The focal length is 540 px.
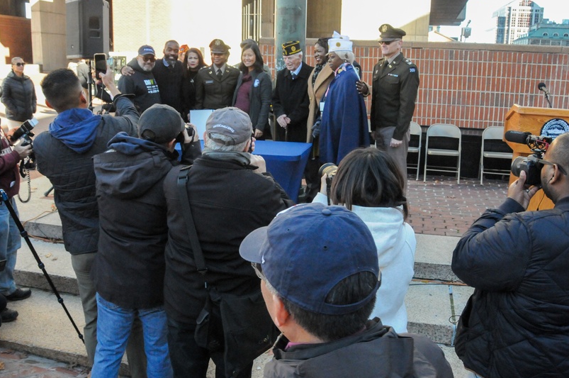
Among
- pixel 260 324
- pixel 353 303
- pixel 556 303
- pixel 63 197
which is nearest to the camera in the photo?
pixel 353 303

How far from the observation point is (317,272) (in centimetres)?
125

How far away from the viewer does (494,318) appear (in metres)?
2.20

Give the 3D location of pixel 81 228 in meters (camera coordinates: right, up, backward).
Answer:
(-1.28, -0.25, -3.44)

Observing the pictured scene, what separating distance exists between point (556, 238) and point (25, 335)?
404 cm

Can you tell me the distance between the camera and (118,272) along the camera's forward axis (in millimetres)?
3026

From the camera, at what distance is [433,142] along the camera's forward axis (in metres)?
9.19

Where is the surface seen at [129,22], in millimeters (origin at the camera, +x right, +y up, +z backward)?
(-2787, 2991, -9706)

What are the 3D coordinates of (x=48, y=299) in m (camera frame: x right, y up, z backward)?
(-2.16, -1.01, -4.96)

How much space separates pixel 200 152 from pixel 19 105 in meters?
7.71

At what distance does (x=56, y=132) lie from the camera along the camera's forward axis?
331 centimetres

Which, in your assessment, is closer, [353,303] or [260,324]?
[353,303]

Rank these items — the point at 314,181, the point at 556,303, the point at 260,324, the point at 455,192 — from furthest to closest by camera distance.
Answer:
the point at 455,192 → the point at 314,181 → the point at 260,324 → the point at 556,303

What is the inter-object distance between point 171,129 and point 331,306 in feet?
6.76

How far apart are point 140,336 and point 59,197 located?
3.41 ft

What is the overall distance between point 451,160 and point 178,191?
7.49 meters

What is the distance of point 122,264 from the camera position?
303 centimetres

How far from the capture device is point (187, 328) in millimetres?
2823

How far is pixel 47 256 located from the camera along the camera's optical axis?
17.6 ft

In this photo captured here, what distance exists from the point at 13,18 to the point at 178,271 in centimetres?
2364

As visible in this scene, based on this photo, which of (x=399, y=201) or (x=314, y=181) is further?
(x=314, y=181)

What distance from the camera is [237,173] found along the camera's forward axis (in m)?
2.60
